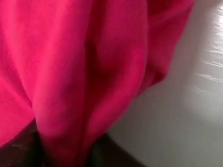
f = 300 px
Q: Distance of the spot at pixel (x=116, y=125) from the lens (m)? Just the number.
A: 0.142
Q: the spot at pixel (x=178, y=83) or the spot at pixel (x=96, y=155) nearer to camera
A: spot at pixel (x=96, y=155)
Q: Please tell me the depth of the spot at pixel (x=119, y=44) as seen from the camera. Answer in m. Just the number.
A: 0.095
Q: I want to know how far the spot at pixel (x=85, y=70) is from the camera. Answer in m. Just the number.
A: 0.098
Q: How far is the spot at pixel (x=129, y=36) from me, looking through this camera (m)? Just the number.
A: 0.094
